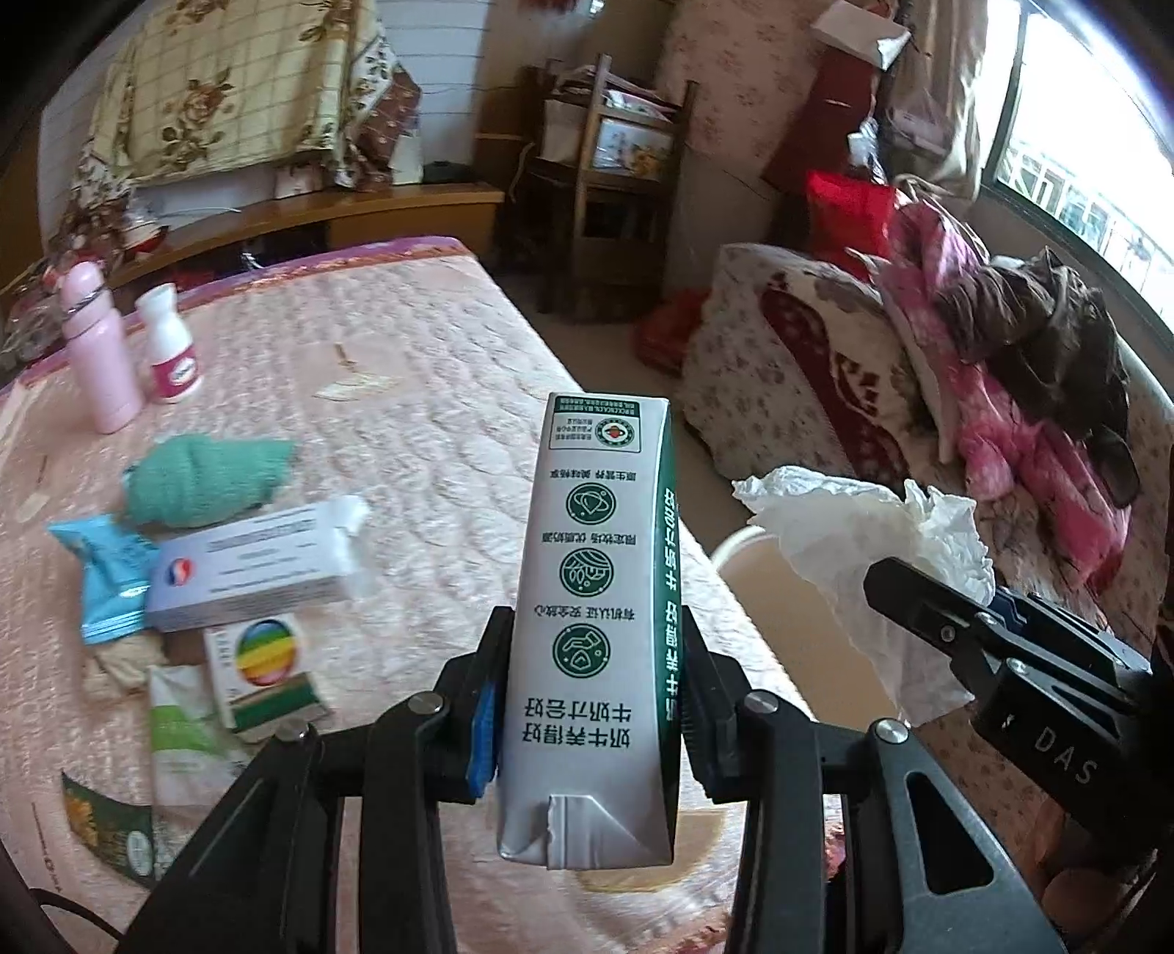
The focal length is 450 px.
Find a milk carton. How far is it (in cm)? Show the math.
Pixel: (599, 616)
Endpoints: (513, 630), (681, 634)
Apparent span = √((681 − 513)² + (634 − 630)²) = 168 px
True span ≈ 3.4 cm
Depth = focal length × true span ÷ apparent span = 450 × 3.4 ÷ 168 = 9.1 cm
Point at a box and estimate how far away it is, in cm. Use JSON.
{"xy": [249, 569], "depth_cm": 16.1}
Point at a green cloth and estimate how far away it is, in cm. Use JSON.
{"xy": [205, 481], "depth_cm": 19.6}
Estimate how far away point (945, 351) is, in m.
0.49
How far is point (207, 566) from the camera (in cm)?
15.5
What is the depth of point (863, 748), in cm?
6.3
